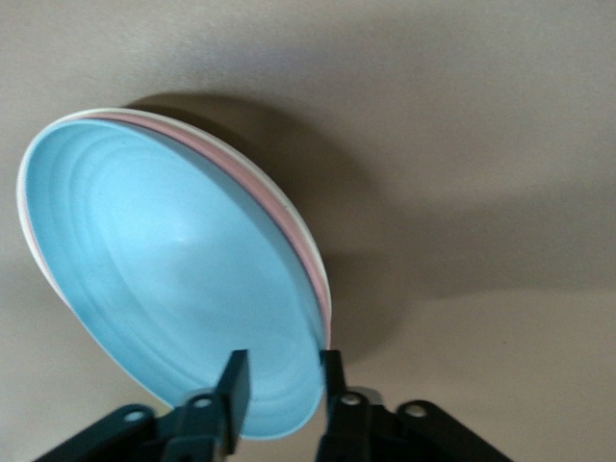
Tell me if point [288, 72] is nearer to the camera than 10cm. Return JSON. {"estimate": false}
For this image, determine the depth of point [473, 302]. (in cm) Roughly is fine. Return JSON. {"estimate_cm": 20}
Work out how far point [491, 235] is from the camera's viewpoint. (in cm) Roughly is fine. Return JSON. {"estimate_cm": 18}
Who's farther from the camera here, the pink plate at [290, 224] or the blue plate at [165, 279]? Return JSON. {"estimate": "blue plate"}
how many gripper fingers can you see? two fingers
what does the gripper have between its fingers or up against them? the edge of some stacked plates
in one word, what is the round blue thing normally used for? eating
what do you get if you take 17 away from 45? 45 minus 17 is 28.
